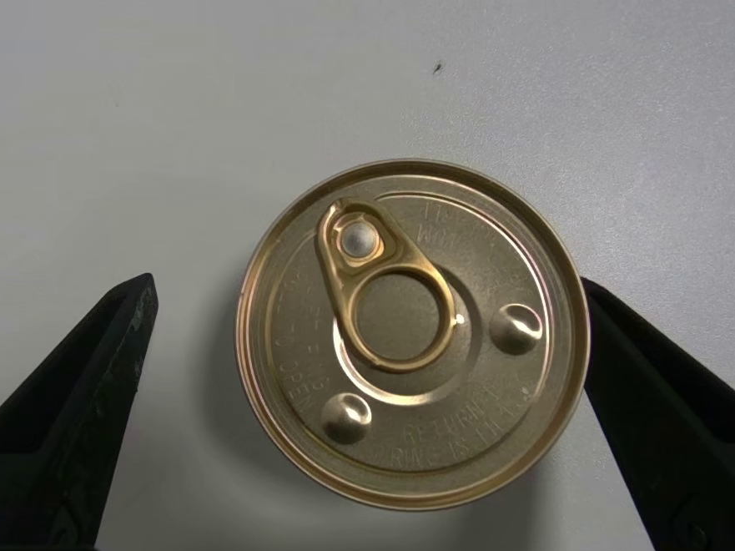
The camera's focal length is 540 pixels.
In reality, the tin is 7 centimetres wide.
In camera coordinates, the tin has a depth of 10 centimetres.
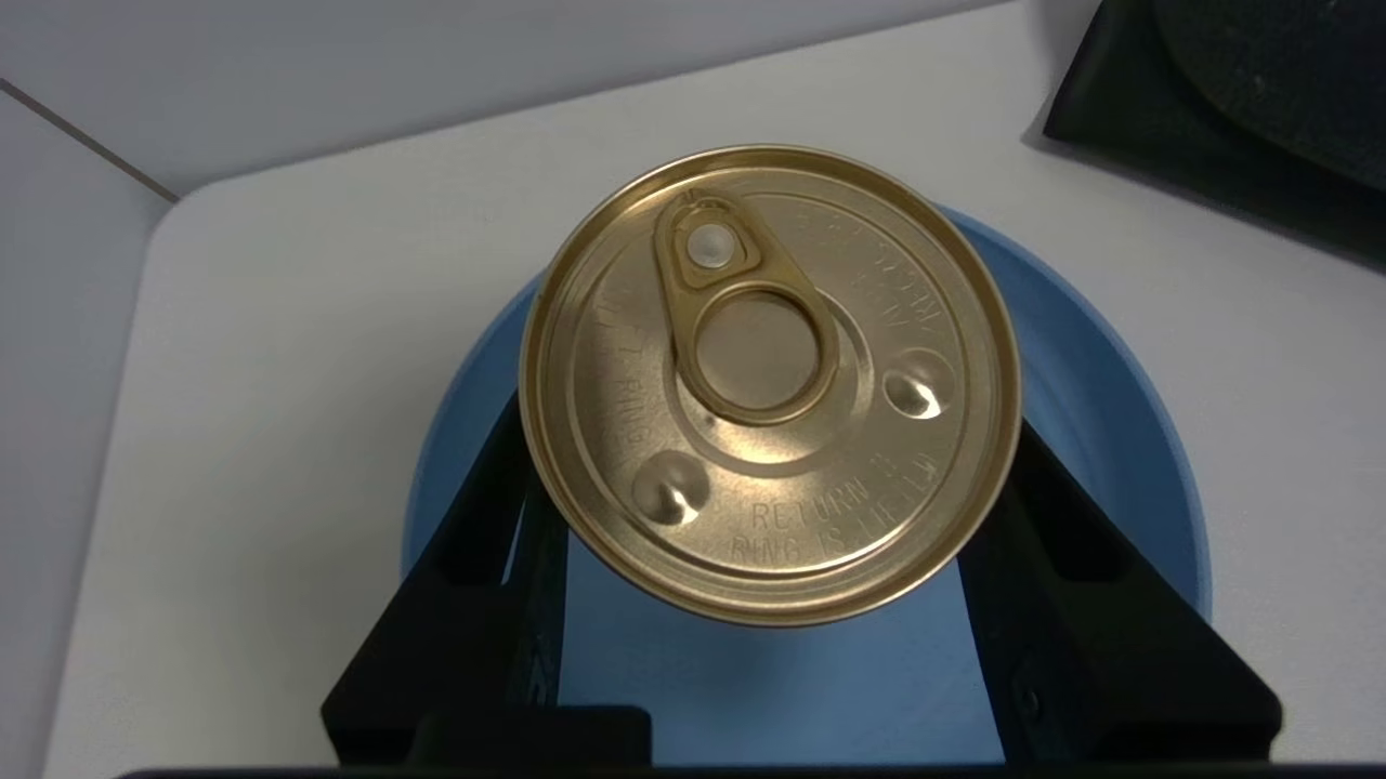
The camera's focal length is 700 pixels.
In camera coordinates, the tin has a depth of 9 centimetres.
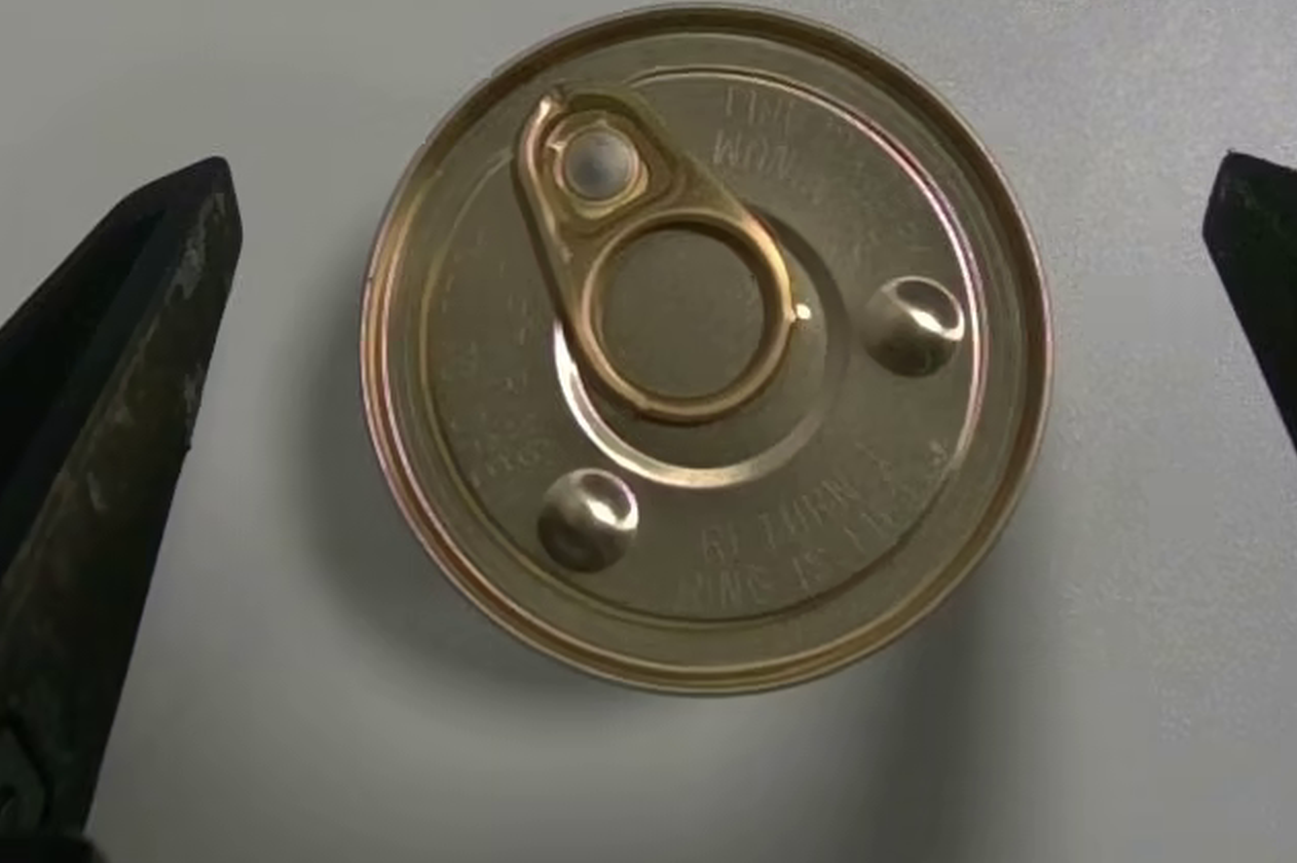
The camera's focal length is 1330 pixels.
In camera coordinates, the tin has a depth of 13 centimetres.
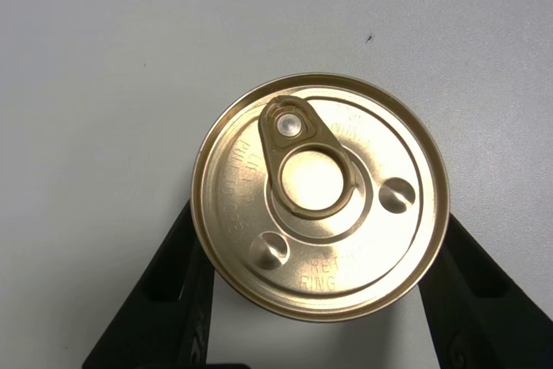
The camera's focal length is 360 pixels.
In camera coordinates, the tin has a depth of 9 centimetres.
